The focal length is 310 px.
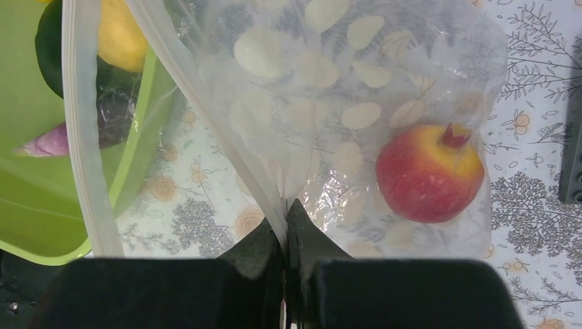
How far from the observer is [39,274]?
37.0 cm

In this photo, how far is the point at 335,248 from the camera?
0.272 feet

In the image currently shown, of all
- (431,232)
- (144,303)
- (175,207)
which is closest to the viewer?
(144,303)

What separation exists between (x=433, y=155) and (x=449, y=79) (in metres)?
0.076

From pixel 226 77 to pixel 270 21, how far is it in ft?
0.209

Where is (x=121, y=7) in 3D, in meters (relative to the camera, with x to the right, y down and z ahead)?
(-0.130, -0.120, 0.235)

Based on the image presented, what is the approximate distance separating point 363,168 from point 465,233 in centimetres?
11.0

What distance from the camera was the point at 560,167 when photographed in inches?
10.27

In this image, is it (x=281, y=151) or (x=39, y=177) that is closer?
(x=281, y=151)

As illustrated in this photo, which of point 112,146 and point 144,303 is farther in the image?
point 112,146

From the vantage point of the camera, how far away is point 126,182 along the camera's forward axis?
0.258m

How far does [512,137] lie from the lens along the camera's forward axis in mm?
264

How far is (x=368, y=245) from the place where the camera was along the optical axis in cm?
30.3

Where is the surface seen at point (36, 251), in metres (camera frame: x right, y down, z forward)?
(-0.226, 0.077, 0.272)

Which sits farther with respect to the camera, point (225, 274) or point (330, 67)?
point (330, 67)

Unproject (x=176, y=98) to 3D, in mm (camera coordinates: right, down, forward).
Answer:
(-114, -66, 308)

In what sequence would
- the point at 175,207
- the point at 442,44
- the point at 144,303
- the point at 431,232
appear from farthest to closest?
1. the point at 175,207
2. the point at 431,232
3. the point at 442,44
4. the point at 144,303

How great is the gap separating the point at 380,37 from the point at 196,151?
20.2cm

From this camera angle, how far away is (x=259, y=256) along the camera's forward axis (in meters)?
0.078

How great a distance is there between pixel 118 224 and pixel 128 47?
0.199m

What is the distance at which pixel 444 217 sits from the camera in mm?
240

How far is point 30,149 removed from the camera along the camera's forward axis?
30.5 centimetres

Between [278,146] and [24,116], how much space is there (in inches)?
11.28
